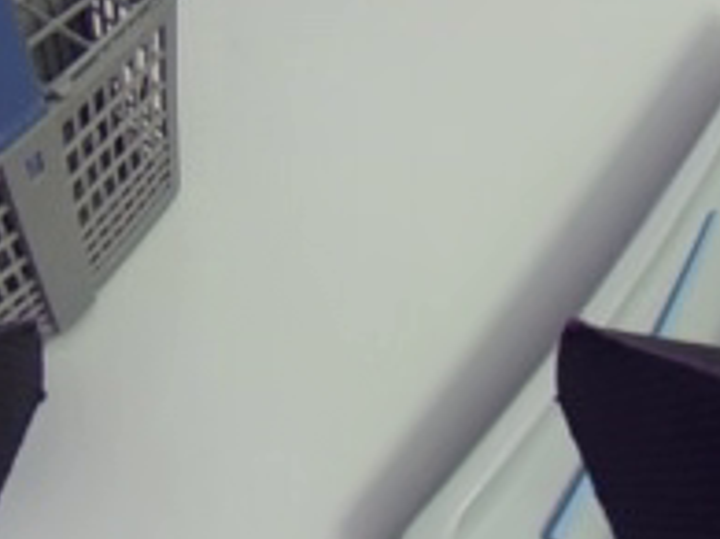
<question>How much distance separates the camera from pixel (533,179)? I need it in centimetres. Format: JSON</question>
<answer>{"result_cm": 37.0}</answer>
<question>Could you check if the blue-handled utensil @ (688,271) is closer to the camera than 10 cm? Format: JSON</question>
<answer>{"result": false}</answer>
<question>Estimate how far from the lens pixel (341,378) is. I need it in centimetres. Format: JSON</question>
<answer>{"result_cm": 31.1}</answer>
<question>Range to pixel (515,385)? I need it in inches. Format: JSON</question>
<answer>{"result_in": 12.5}</answer>
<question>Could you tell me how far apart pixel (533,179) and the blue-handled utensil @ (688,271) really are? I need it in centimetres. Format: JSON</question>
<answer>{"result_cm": 8.2}</answer>
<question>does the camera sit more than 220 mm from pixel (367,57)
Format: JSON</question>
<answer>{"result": true}</answer>
